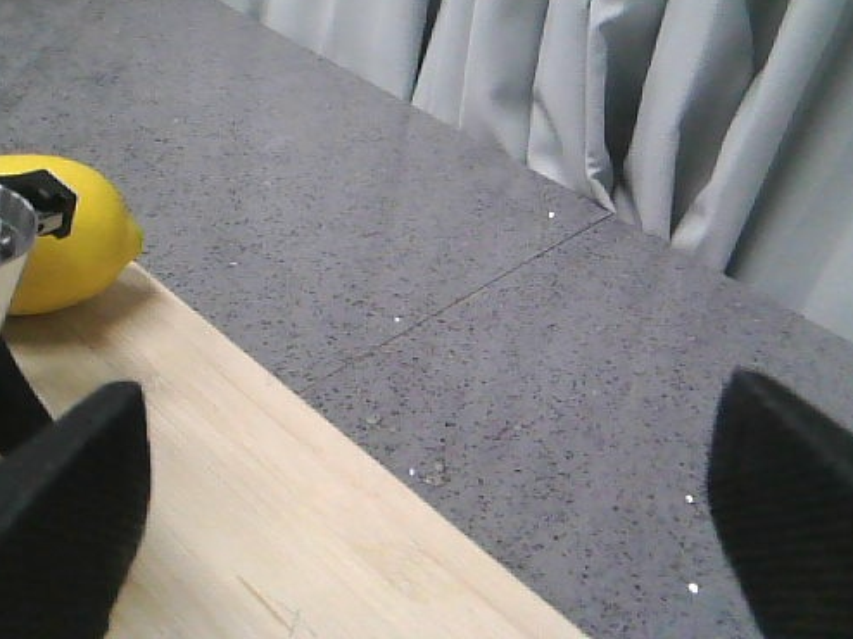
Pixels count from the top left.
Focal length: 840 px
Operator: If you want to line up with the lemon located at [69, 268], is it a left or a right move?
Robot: left
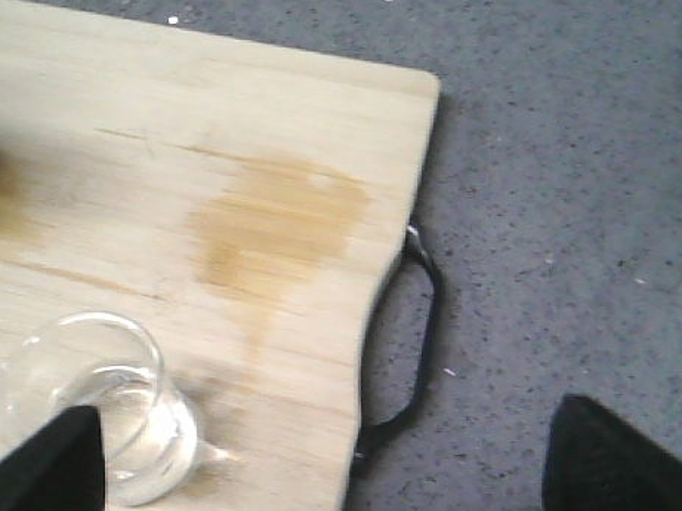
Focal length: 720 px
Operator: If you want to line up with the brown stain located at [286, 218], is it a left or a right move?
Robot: left
